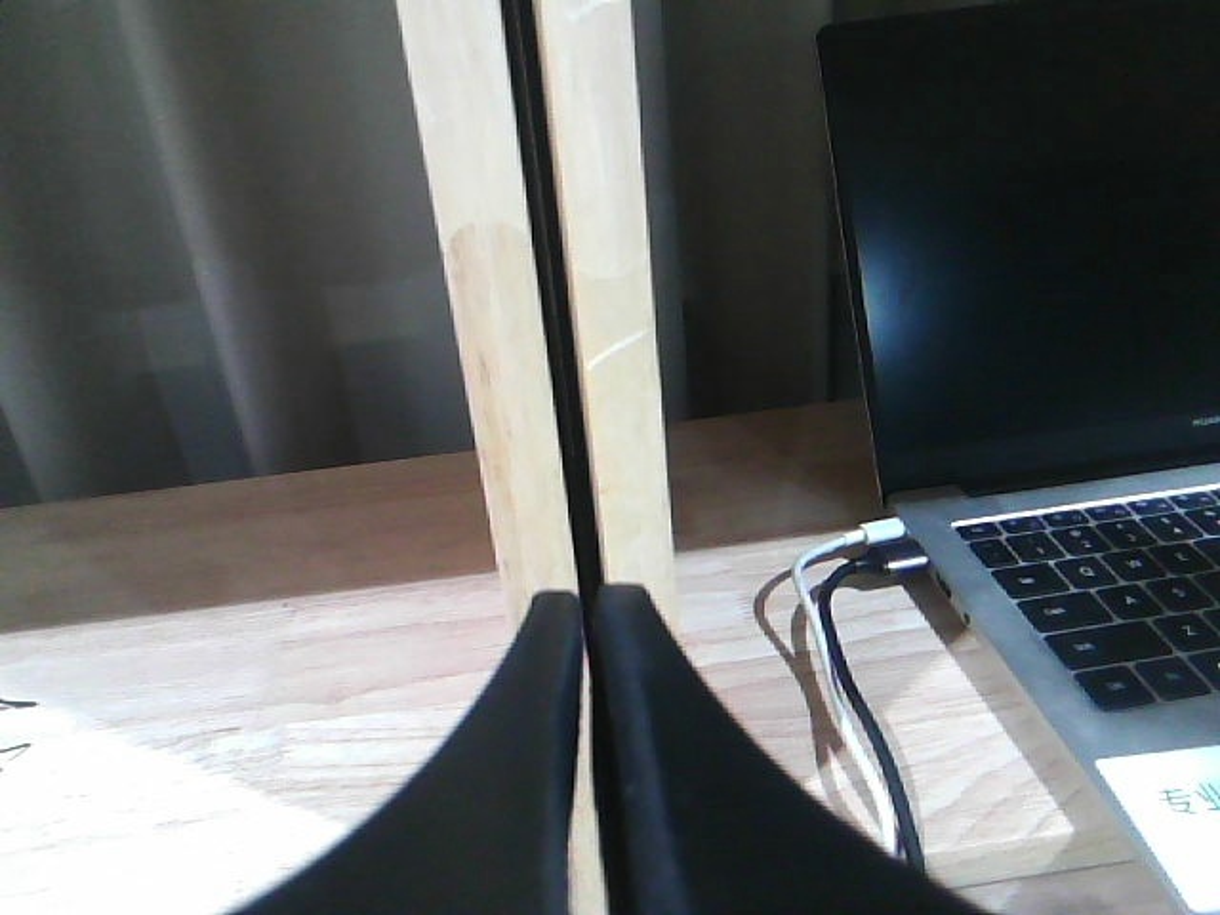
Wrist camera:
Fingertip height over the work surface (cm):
16
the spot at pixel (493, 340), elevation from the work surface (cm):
18
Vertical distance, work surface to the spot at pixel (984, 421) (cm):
4
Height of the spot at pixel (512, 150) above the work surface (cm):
21
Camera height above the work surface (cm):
24
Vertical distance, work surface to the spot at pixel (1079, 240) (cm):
11
